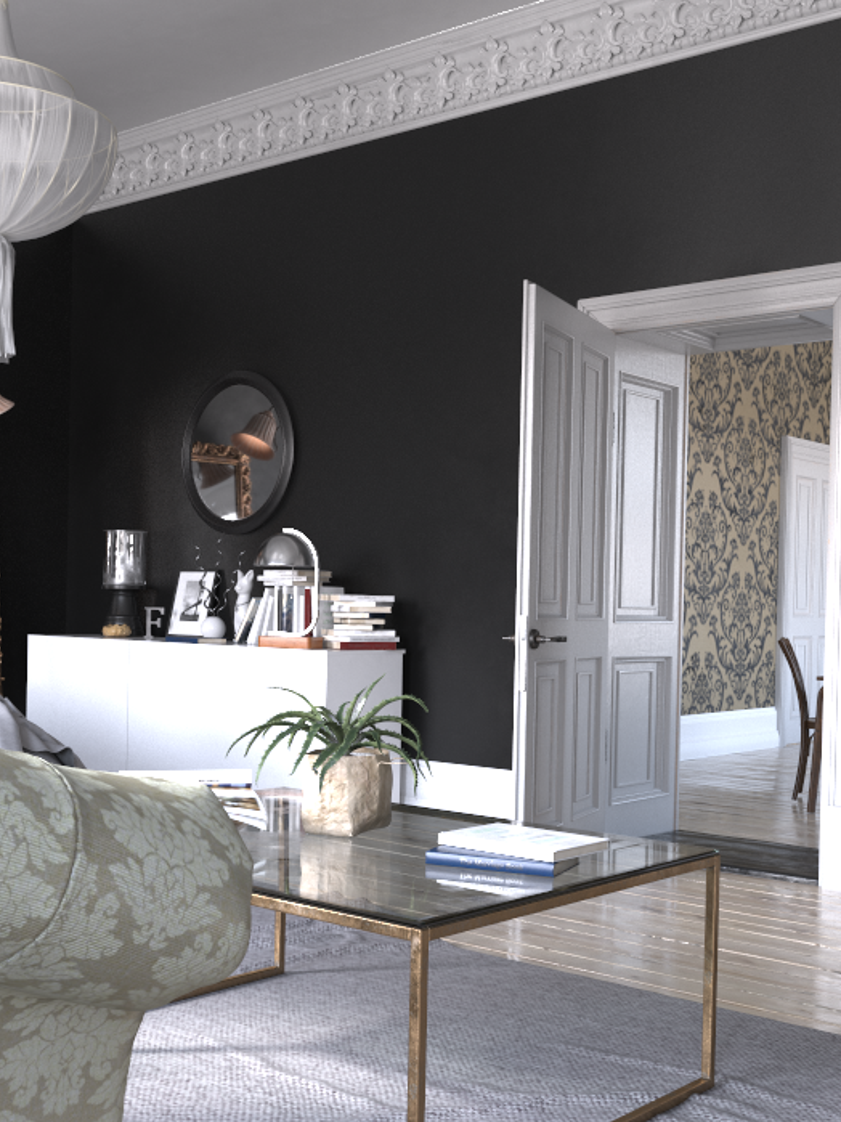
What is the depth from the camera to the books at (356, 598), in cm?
711.7
